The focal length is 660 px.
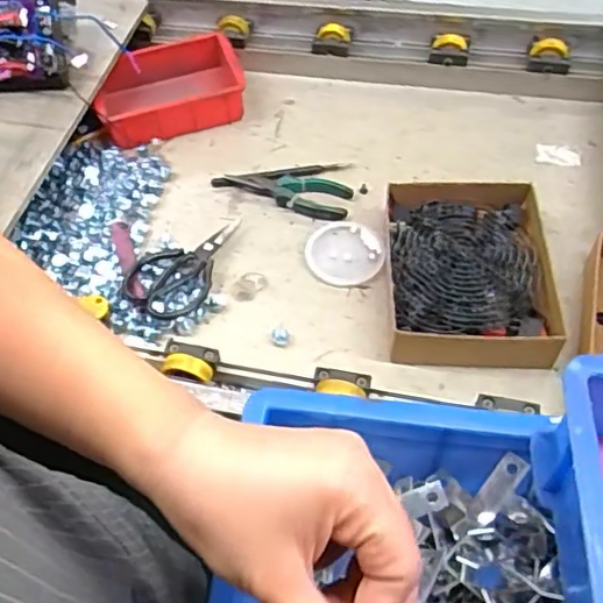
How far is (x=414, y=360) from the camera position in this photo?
2.236 ft

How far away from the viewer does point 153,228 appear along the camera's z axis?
802 mm

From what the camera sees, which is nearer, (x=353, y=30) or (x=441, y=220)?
(x=441, y=220)

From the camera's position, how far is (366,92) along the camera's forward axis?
0.937m

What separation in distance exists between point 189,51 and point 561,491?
78.2cm

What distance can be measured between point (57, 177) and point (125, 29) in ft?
0.863

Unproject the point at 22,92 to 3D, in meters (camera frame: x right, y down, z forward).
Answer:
(-0.360, -0.270, 0.830)

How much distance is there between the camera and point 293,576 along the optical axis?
244 mm

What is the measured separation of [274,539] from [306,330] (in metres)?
0.468

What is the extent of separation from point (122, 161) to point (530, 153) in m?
0.525

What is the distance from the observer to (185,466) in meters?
0.259

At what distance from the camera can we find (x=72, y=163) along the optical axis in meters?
0.857

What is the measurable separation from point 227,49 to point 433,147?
1.046 ft

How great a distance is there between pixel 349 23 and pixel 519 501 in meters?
0.715

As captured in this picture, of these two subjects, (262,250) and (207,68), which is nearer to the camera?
(262,250)

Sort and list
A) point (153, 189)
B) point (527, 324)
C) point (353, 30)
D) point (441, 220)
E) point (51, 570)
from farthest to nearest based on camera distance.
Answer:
point (353, 30) → point (153, 189) → point (441, 220) → point (527, 324) → point (51, 570)

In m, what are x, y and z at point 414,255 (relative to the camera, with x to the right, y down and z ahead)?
(0.121, -0.050, 0.719)

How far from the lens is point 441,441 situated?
0.417 m

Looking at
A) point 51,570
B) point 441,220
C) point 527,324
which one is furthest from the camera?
point 441,220

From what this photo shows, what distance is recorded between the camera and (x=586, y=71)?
0.891 meters

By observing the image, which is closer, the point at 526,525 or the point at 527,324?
the point at 526,525

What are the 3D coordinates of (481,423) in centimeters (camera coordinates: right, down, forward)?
(10.7, 7.3, 40.6)

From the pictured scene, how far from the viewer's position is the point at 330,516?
0.244 metres
